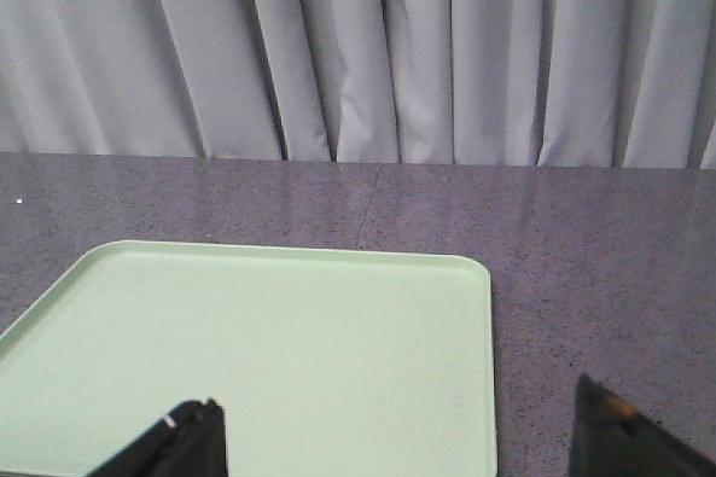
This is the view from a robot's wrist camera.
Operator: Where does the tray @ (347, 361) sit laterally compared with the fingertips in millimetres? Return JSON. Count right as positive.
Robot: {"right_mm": -31}
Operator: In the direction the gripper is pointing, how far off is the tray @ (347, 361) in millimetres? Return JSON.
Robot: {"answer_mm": 287}
